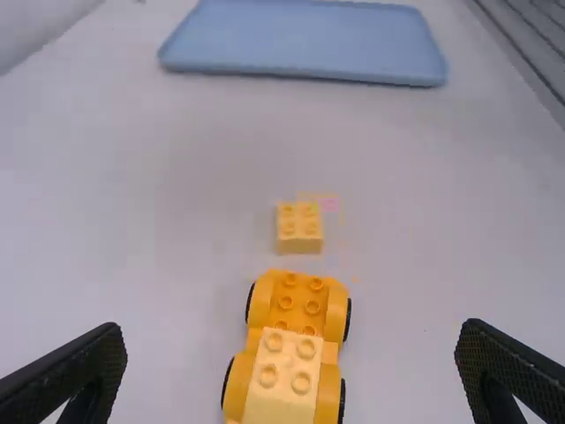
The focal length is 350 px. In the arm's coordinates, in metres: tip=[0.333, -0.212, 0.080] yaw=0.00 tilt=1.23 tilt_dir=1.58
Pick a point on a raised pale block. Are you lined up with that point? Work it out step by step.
Raised pale block: pixel (285, 375)
Where the gripper would land if lowered straight down: (297, 418)
Error right in the picture: about -0.005 m
Error up in the picture: about 0.018 m
Picture right, in the arm's axes = (cos(yaw), sin(yaw)) = (cos(0.00), sin(0.00)) = (1.000, 0.000)
Picture up, in the arm's axes = (-sin(yaw), cos(yaw)) = (0.000, 1.000)
Move = error right * picture right + error up * picture up = -0.005 * (1.000, 0.000) + 0.018 * (0.000, 1.000) = (-0.005, 0.018) m
New position = tip + move = (0.333, -0.212) + (-0.005, 0.018) = (0.328, -0.194) m
Distance to move = sqrt((-0.005)^2 + 0.018^2) = 0.019 m
Lined up (within 0.02 m)? 0.019 < 0.02, so yes
